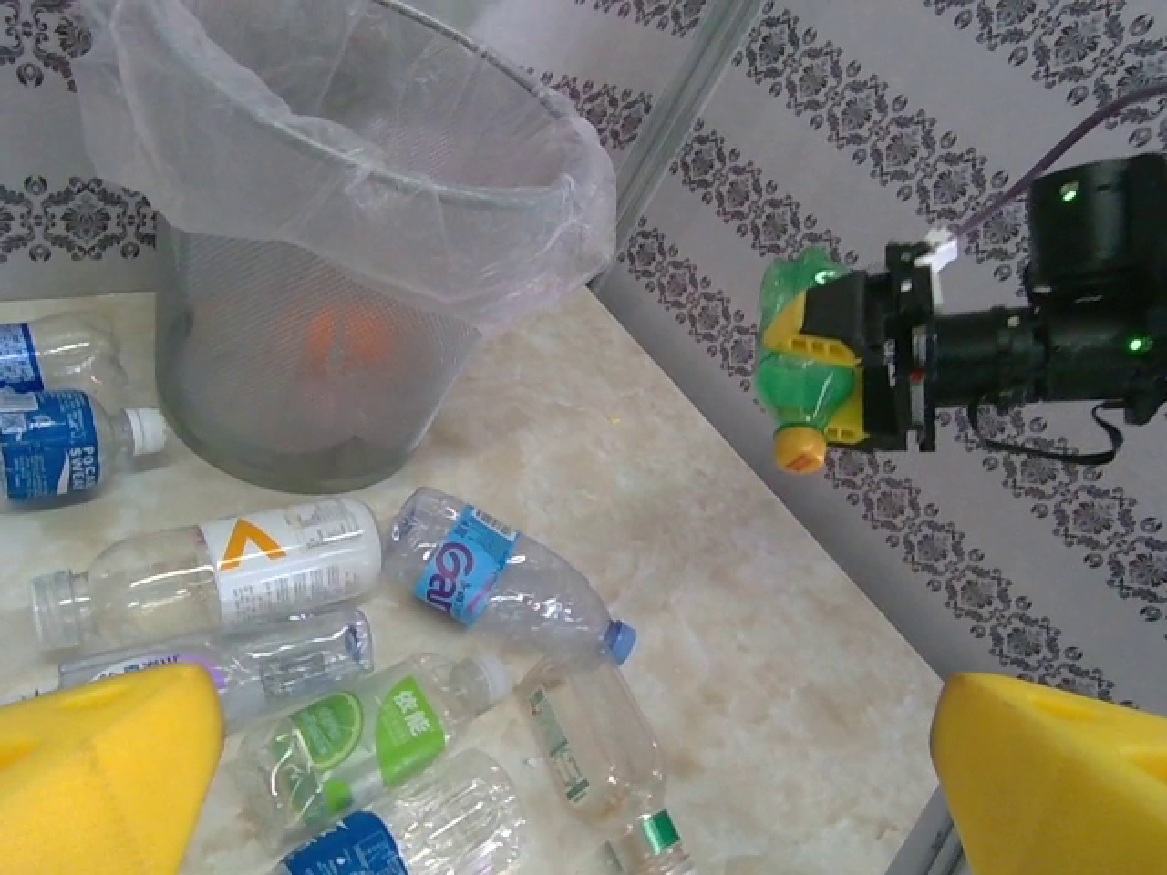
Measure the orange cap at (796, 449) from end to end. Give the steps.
Real size ≈ 3.0 cm
Opposite edges: (774, 449), (825, 449)
Size in the image = 825 - 774 = 51 px
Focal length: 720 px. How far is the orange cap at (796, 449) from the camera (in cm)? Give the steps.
Distance = focal length * real size / size in the image = 720 * 3.0 / 51 = 42.4 cm
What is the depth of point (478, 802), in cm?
38.7
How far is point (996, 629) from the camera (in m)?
0.717
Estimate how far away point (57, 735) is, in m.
0.070
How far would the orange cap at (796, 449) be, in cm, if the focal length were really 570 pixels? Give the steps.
Distance = focal length * real size / size in the image = 570 * 3.0 / 51 = 33.5 cm
